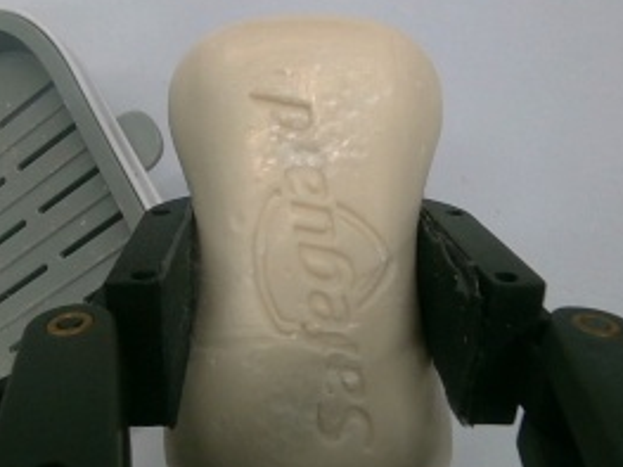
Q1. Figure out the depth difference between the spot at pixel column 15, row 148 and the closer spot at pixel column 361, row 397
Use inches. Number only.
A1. 3.3

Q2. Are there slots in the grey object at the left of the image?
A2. Yes, there are.

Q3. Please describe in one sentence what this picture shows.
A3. A cream-coloured bar of soap with embossed lettering is positioned between the black jaws of a gripper, with a slotted grey tray beside it on a pale surface.

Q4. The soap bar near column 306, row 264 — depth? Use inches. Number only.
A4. 3.0

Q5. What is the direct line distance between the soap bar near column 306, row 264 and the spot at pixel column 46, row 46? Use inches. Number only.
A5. 4.6

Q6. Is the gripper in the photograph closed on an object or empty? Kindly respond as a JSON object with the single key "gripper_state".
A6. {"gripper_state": "closed on an object"}

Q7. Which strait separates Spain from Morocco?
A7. The Strait of Gibraltar separates Spain from Morocco.

